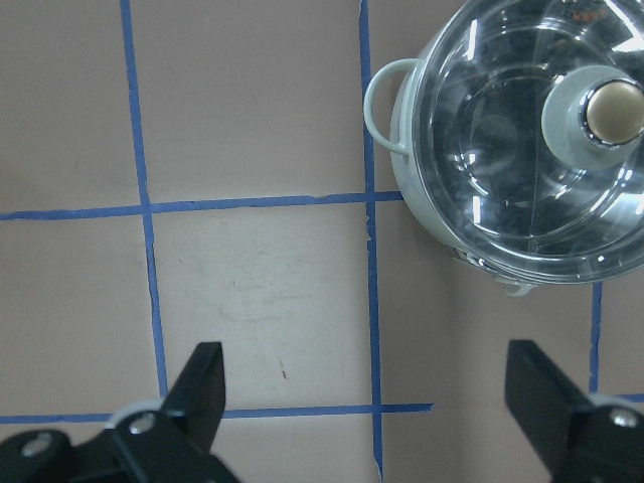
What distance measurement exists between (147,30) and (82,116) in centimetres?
11.1

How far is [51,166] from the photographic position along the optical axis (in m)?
0.494

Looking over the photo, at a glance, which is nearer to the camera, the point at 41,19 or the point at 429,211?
the point at 429,211

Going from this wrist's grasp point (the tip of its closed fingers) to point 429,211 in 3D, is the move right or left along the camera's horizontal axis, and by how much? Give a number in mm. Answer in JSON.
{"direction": "right", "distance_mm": 68}

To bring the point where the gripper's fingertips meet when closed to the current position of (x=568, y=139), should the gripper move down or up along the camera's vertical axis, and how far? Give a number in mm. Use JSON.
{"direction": "up", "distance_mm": 105}

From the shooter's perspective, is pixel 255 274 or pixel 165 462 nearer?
pixel 165 462

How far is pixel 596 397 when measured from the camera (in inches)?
20.32

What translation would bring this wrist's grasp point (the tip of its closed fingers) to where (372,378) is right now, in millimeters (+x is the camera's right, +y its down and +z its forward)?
(36, 115, 360)

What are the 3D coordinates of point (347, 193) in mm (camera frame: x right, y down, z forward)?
(18, -48, 493)

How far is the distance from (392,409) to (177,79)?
42.0cm

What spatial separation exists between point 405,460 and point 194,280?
1.017ft

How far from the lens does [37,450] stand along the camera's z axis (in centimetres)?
9.0

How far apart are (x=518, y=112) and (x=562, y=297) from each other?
0.206 m

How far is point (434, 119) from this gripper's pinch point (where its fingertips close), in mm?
255

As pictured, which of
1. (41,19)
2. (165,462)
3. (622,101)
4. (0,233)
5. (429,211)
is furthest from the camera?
(0,233)

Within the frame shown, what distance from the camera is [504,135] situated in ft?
1.441

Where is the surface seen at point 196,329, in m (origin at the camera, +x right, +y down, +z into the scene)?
(-0.146, 0.098, 0.516)

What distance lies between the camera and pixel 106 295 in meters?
0.513

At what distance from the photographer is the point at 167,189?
49.5 centimetres

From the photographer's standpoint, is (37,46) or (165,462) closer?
(165,462)

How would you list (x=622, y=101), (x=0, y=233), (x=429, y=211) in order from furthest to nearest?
(x=0, y=233) → (x=429, y=211) → (x=622, y=101)

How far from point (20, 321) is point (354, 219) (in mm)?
385

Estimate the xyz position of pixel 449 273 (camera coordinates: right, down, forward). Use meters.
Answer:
(0.127, 0.036, 0.502)

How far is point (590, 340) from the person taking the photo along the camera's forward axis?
0.508 m

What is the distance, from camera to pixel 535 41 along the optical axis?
0.399 metres

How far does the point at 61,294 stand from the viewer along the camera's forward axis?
1.685ft

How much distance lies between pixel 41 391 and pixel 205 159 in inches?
12.79
